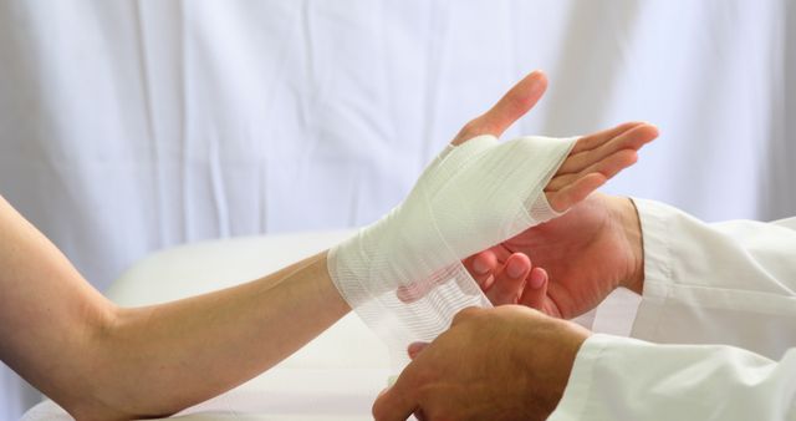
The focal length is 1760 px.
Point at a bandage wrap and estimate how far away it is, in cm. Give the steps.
Position in the image: (443, 236)
Edge pixels: (361, 315), (572, 138)
Span in the image = sqrt((572 - 361)**2 + (315 - 138)**2) = 275 px
True span ~ 17.5 cm
Depth = focal length * true span / span in the image = 1760 * 17.5 / 275 = 112.0 cm
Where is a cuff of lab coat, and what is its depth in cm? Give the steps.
Position in the image: (653, 264)
Edge pixels: (649, 336), (657, 202)
Span in the image = sqrt((657 - 649)**2 + (336 - 202)**2) = 134 px
True span ~ 9.3 cm
Depth = focal length * true span / span in the image = 1760 * 9.3 / 134 = 122.1 cm
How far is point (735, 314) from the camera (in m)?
1.192
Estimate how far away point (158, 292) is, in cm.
131.2
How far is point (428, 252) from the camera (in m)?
1.103
